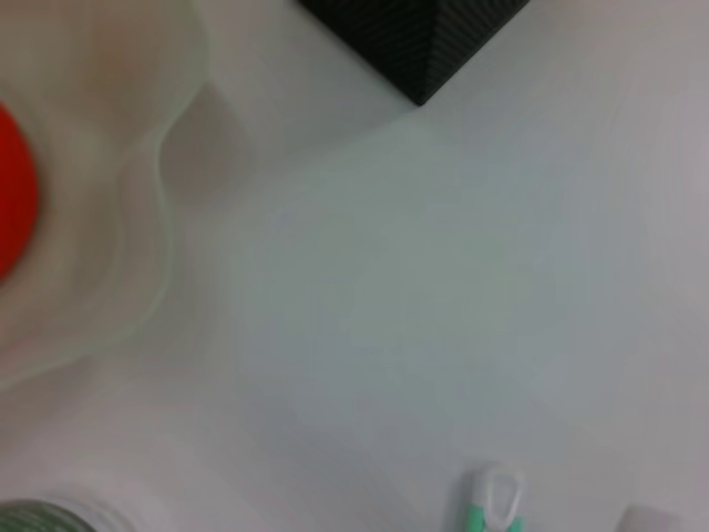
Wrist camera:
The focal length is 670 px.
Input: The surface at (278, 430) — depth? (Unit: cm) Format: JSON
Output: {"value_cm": 21.8}
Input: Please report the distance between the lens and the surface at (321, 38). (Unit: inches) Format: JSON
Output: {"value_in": 9.8}
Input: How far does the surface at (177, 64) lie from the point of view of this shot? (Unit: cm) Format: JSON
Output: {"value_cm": 24.1}
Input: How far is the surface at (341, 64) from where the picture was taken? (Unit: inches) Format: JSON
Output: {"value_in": 9.7}
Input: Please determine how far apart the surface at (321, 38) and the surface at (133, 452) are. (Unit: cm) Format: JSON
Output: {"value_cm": 15.8}
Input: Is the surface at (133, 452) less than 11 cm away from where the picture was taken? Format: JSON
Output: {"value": false}
